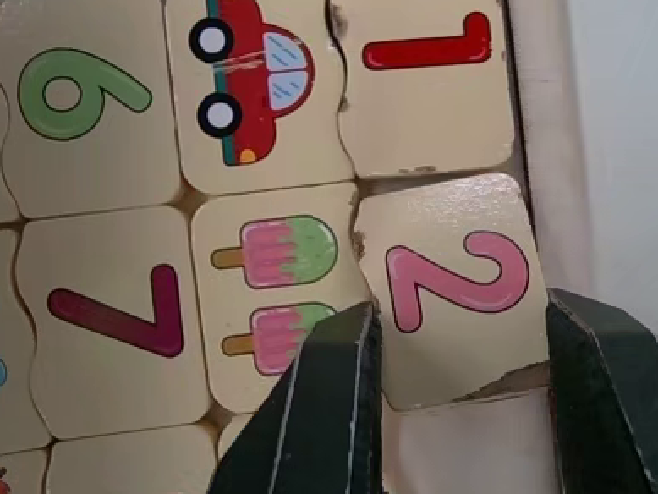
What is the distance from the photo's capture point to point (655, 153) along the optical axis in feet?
0.365

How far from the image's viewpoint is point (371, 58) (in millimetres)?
110

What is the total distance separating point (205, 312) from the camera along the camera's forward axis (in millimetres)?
111

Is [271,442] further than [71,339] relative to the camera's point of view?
No

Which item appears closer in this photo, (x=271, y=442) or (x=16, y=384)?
(x=271, y=442)

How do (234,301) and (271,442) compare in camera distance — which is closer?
(271,442)

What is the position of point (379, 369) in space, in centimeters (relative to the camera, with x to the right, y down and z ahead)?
(0.7, 1.7, 8.9)

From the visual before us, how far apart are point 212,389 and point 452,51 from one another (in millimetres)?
69

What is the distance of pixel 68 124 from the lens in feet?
0.373

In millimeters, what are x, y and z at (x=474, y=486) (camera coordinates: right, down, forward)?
(25, 41, 110)

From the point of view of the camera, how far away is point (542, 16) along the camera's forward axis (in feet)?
0.365

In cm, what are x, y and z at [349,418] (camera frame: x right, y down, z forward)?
(0.2, 1.8, 6.9)

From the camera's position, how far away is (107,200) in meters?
0.113

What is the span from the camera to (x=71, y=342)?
0.112 m

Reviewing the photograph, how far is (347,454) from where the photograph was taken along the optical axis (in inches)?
2.56

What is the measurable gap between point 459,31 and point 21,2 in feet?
0.239

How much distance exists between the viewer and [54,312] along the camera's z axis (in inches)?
4.43

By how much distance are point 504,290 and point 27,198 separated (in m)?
0.079

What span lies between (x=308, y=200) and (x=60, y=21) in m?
0.051

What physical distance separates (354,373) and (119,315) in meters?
0.051

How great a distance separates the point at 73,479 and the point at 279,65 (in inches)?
3.01
